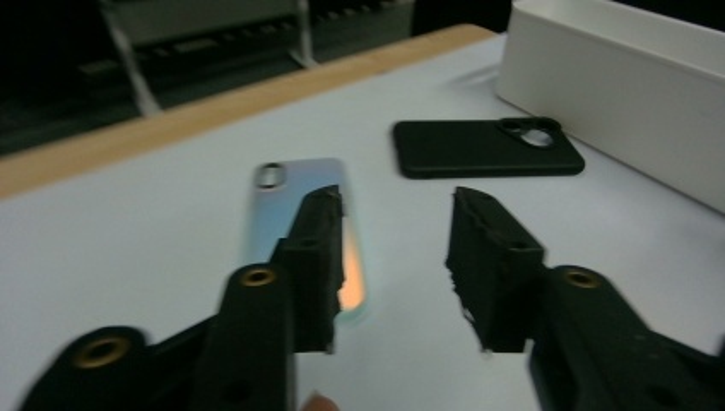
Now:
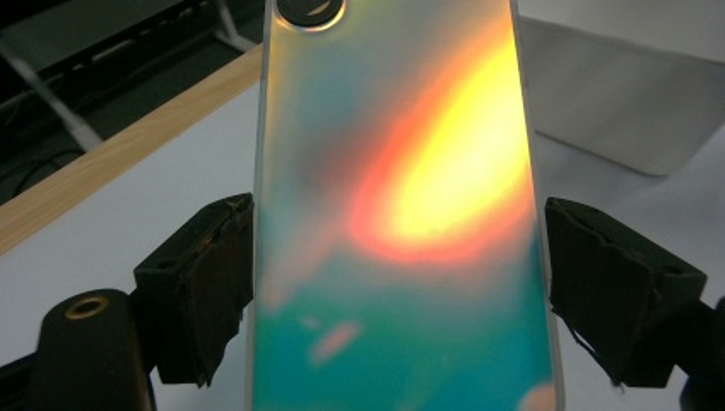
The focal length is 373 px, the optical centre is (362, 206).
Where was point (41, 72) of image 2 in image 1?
[135, 46]
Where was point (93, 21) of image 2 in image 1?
[192, 15]
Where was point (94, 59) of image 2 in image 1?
[179, 49]
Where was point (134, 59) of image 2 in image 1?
[212, 57]
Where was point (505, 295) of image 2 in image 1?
out of view
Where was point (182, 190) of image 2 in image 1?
[297, 144]
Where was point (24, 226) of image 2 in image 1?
[143, 144]
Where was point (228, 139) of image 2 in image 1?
[342, 114]
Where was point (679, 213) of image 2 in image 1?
out of view
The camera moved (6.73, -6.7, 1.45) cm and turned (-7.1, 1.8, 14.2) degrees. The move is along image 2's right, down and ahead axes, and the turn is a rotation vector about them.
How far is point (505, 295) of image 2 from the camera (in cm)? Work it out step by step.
In image 1: out of view, so can't triangulate
Depth by eye ~ 8.6 cm
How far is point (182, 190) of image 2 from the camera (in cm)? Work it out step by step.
In image 1: (297, 144)
Lens distortion: small
Without the rotation = (297, 144) rotated by (7.1, -1.8, -14.2) degrees = (264, 115)
Parallax in x = 264 - 182 = 82 px
Pixels from centre = 264 - 362 = -98 px
Depth = (focal length * move right - pixels from centre * move ahead) / parallax = (373 * 6.73 - (-98) * 1.45) / 82 = (2510.29 - (-142.1)) / 82 = 2652.39 / 82 = 32.3 cm
